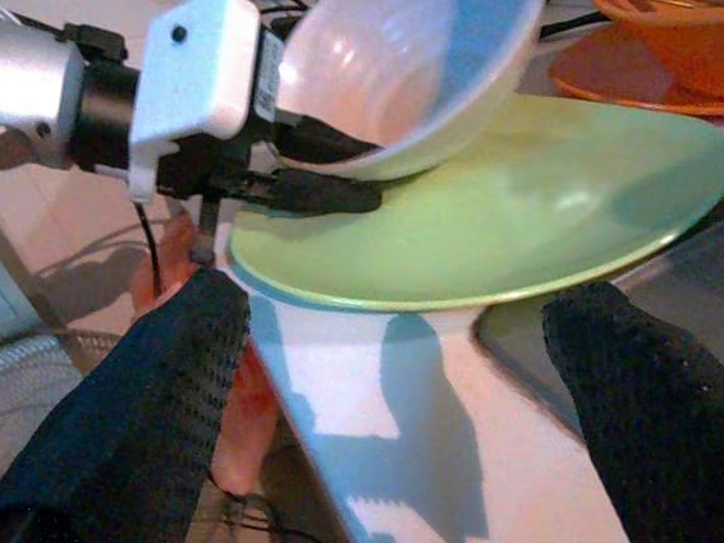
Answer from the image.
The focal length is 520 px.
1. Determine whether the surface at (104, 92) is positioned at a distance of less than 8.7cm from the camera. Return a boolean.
false
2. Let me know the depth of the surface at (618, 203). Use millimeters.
211
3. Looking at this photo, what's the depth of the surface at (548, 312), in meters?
0.099
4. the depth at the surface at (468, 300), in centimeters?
17.2
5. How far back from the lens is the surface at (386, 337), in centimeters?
18.8
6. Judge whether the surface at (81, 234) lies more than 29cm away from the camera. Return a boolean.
true
